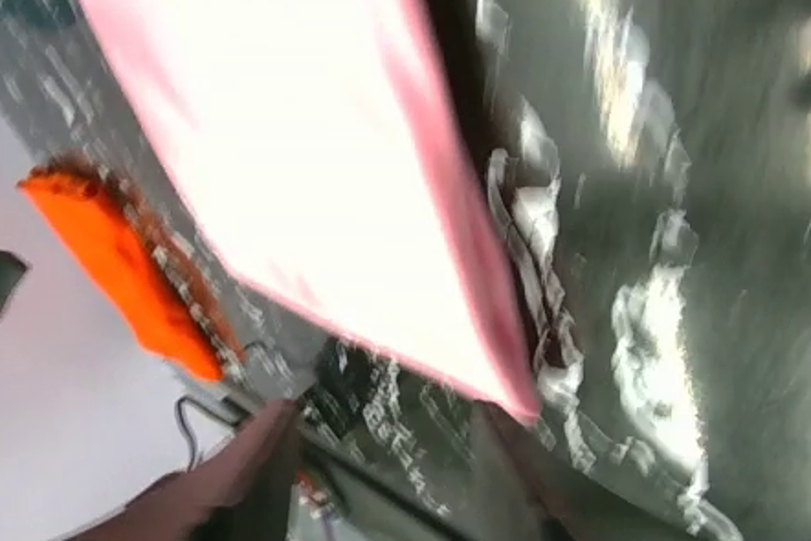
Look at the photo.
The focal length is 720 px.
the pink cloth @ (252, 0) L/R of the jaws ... left
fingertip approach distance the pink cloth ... 0.149 metres
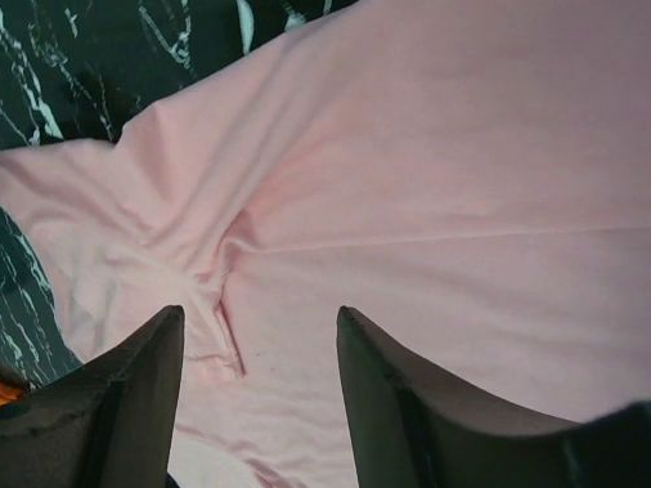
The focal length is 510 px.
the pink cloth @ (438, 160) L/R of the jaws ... right
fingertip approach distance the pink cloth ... 0.083 metres
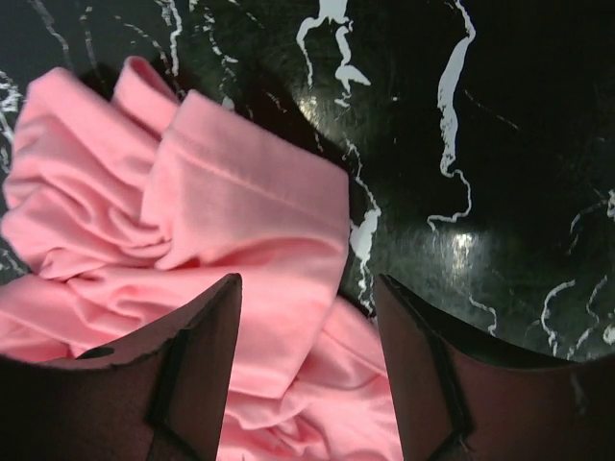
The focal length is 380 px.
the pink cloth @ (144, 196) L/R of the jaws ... left
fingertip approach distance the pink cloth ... 0.043 metres
